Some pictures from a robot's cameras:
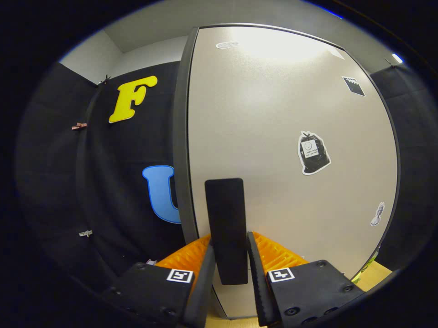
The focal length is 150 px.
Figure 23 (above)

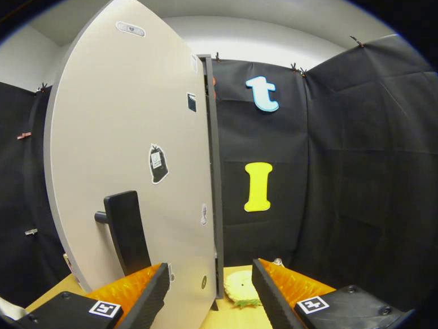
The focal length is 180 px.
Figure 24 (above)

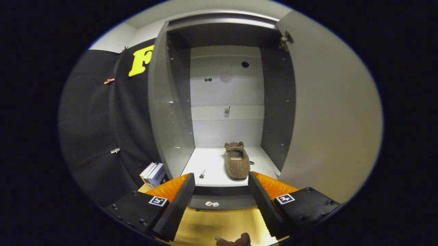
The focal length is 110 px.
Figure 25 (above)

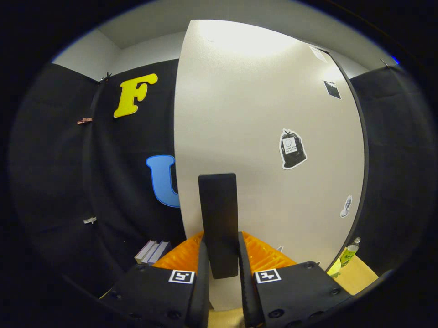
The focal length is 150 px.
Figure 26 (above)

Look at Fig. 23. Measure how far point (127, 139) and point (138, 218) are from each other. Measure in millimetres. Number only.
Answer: 434
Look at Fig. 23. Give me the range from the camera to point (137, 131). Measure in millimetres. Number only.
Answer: 627
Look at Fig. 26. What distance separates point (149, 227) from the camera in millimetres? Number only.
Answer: 690
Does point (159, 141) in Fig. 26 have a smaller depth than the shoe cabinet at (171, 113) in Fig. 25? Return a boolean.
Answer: false
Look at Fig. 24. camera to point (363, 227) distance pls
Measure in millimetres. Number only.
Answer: 607
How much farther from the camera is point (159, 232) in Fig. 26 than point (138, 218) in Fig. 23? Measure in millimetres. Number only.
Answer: 102
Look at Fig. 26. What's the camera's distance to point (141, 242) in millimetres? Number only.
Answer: 689
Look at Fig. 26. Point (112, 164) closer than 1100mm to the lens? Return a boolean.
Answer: true
